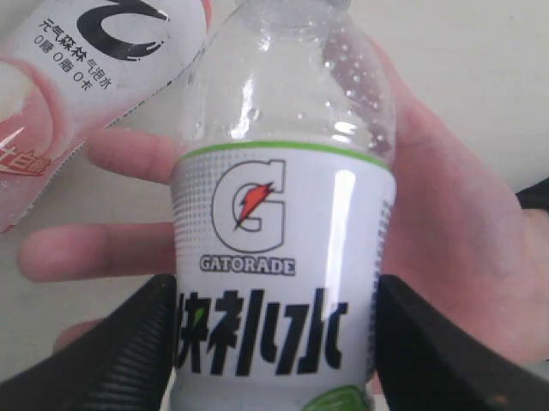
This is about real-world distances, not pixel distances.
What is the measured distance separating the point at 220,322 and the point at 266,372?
0.014 m

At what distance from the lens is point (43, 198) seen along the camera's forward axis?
23.2 centimetres

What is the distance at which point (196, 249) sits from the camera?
0.099 metres

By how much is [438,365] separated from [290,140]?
2.14 inches

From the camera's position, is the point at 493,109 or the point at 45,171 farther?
the point at 493,109

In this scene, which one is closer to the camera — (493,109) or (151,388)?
(151,388)

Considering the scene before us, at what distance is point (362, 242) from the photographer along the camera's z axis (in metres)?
0.102

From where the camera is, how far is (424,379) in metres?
0.085

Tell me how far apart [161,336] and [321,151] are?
5.8cm

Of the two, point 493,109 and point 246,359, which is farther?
point 493,109

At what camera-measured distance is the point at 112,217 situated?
0.236 m

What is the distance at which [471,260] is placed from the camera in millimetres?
148

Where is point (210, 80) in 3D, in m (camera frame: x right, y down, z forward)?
(-0.016, -0.028, 0.111)

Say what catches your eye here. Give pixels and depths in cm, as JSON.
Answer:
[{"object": "lime-green bottle", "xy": [283, 214], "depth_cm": 9.5}]

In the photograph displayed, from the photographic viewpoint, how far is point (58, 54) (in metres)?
0.186

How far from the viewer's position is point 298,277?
9.3cm

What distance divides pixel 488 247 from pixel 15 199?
19.5cm

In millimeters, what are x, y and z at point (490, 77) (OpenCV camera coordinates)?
(149, -77, 293)
